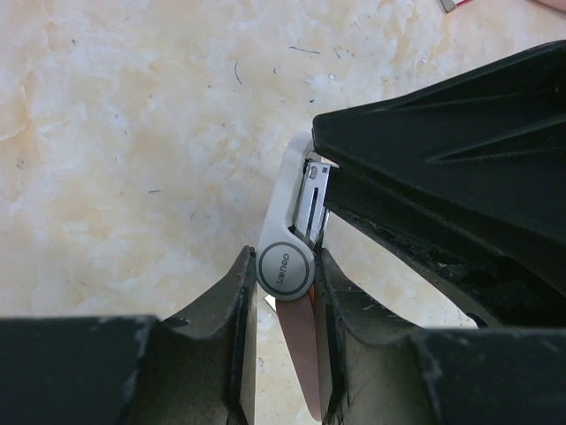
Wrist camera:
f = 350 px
<question>In terms of distance to the camera, which is greater: point (x=360, y=310) or point (x=65, y=197)? Answer in a sentence.</question>
<answer>Ranking point (x=360, y=310) and point (x=65, y=197) by depth, the farther comes out as point (x=65, y=197).</answer>
<question>Which one is closer to the lens, point (x=289, y=264) or point (x=163, y=122), in this image? Answer in a sentence.</question>
<answer>Looking at point (x=289, y=264) and point (x=163, y=122), what sits nearer the lens is point (x=289, y=264).</answer>
<question>Which sits further from the lens, point (x=478, y=203) or point (x=61, y=48)? Answer in a sentence.</question>
<answer>Of point (x=61, y=48) and point (x=478, y=203), the more distant from the viewpoint is point (x=61, y=48).</answer>
<question>Estimate depth: point (x=332, y=319). Answer in a sentence.</question>
<answer>By my estimate, point (x=332, y=319) is 84mm from the camera.</answer>
<question>Let me check the distance from point (x=163, y=122) to point (x=360, y=310). Answer in a sentence.</question>
<answer>The estimated distance from point (x=360, y=310) to point (x=163, y=122) is 206mm.</answer>
